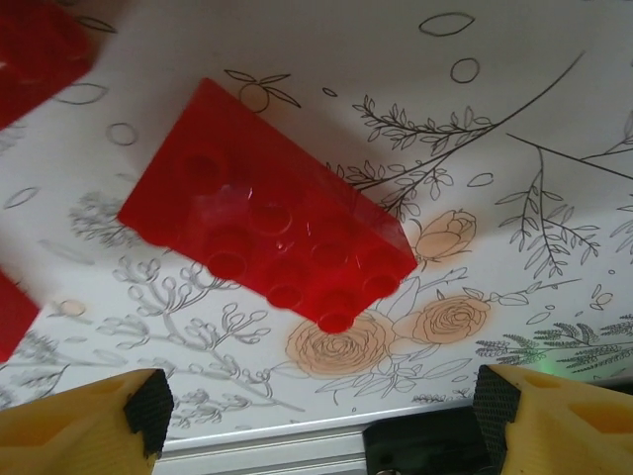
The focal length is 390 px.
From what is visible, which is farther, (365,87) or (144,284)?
(144,284)

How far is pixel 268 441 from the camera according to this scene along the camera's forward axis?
0.601 feet

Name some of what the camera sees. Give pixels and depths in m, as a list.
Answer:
- red brick (267, 242): 0.086 m

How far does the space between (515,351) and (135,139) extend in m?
0.155

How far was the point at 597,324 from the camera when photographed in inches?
5.82

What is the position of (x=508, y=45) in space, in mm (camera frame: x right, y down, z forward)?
(41, -42, 84)

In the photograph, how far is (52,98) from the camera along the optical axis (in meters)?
0.082

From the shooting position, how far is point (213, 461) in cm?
19.0

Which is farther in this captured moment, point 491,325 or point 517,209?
point 491,325

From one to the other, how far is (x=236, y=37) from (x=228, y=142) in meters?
0.024

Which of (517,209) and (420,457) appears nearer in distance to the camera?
(517,209)

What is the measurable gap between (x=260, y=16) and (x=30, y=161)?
2.52 inches

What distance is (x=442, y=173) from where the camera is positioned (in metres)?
0.102

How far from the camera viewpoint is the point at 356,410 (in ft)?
0.563

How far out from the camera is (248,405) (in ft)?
0.531

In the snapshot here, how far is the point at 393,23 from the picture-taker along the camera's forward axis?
79mm

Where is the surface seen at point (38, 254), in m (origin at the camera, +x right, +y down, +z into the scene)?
(-0.079, 0.005, 0.107)

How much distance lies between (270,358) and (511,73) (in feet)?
0.386
